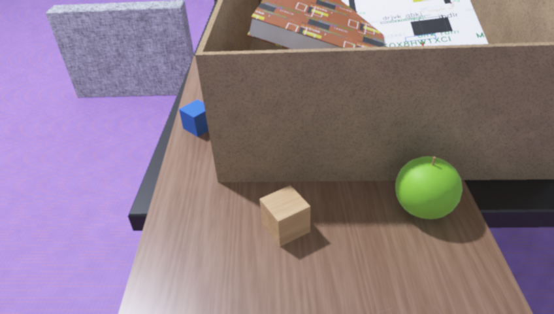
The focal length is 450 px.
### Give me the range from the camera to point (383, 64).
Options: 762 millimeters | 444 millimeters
444 millimeters

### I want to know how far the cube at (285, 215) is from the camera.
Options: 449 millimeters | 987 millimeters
449 millimeters

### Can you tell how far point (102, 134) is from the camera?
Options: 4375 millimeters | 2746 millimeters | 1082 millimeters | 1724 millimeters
1724 millimeters

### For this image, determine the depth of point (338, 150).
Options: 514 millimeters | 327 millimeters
514 millimeters

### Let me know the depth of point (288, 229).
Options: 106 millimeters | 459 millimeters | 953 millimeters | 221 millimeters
459 millimeters

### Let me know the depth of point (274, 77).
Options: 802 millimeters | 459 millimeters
459 millimeters

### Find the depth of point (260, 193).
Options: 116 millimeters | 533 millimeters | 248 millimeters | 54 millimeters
533 millimeters

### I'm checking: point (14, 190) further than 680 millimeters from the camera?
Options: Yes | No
Yes

